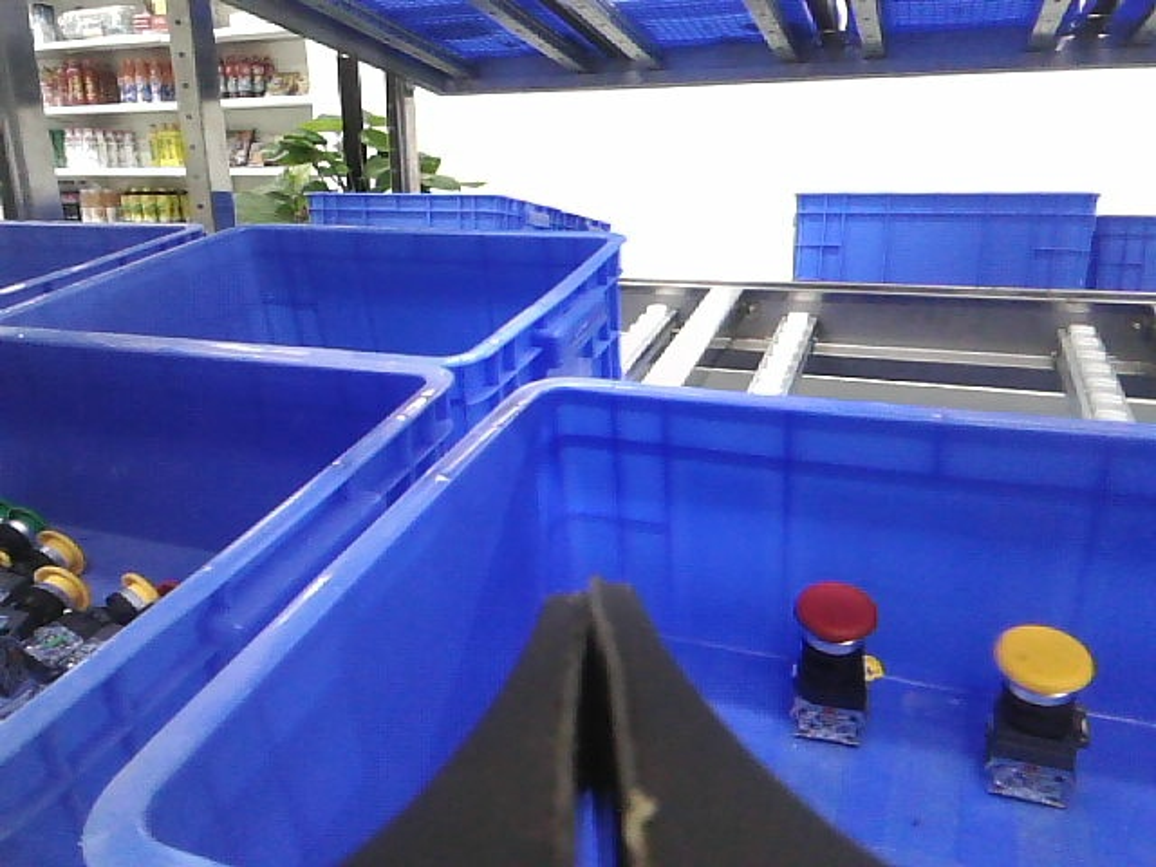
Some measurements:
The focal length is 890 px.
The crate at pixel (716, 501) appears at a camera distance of 0.479 m.
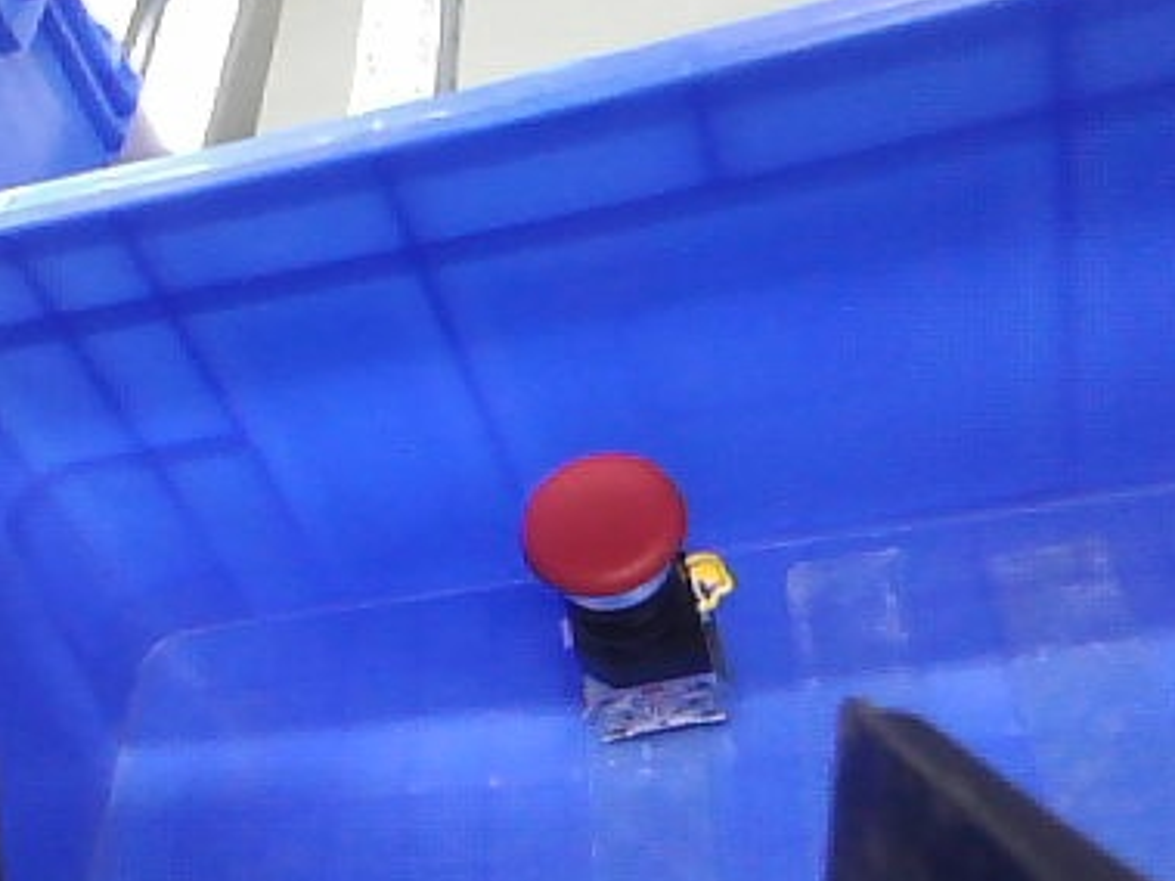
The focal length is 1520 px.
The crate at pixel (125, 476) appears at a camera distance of 0.419 m.
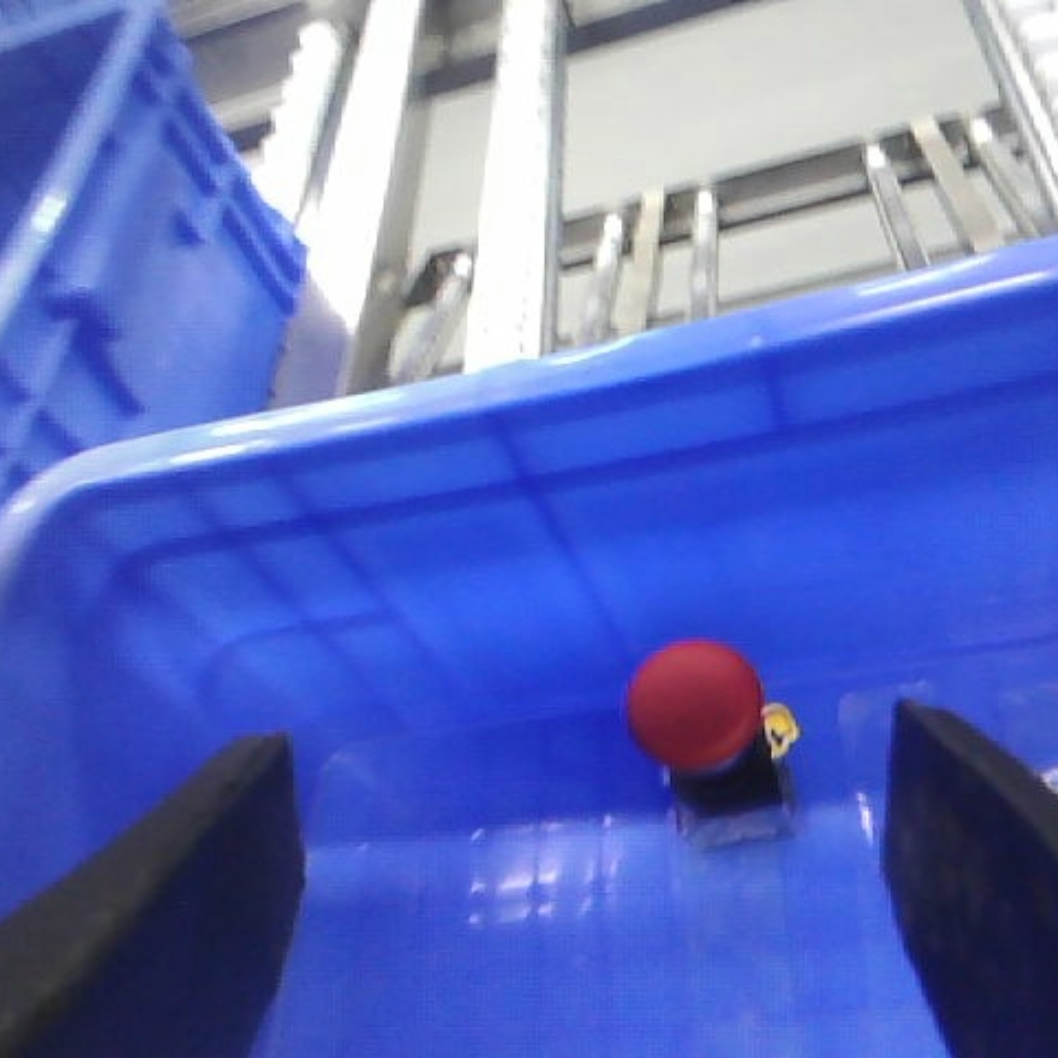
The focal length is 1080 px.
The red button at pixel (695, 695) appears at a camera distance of 0.298 m.
